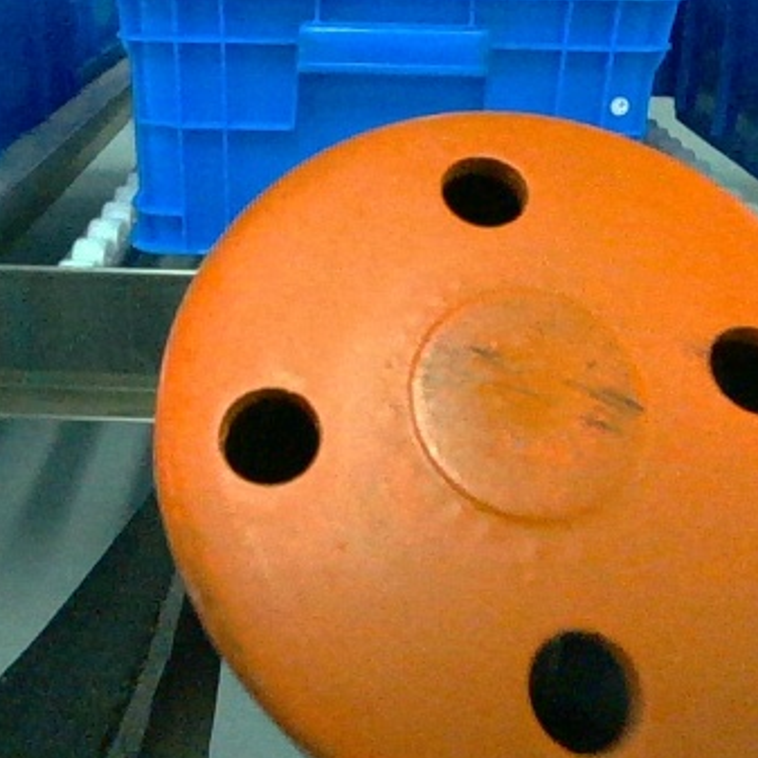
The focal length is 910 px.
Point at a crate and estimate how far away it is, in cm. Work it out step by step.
Position in the image: (277, 50)
Endpoints: (136, 101), (658, 59)
Span in pixels = √((658 - 136)² + (101 - 59)²) = 524 px
Physical span ≈ 29.7 cm
Distance from the camera = focal length · physical span / span in pixels = 910 · 29.7 / 524 = 51.6 cm
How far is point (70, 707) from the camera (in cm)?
6.5
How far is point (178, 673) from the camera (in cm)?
7.7
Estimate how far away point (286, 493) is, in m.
0.074
